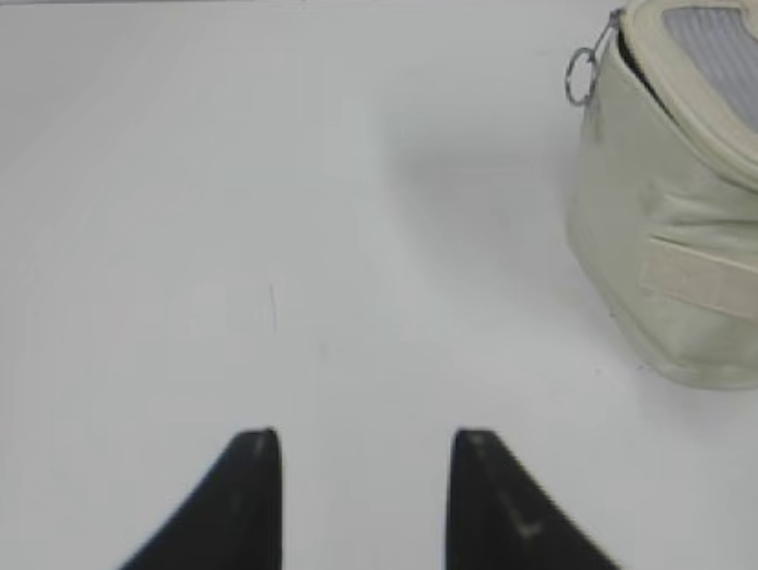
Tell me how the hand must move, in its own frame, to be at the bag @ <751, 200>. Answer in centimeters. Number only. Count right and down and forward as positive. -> [16.5, 4.1, 25.9]
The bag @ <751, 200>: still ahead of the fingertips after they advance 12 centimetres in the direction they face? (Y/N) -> Y
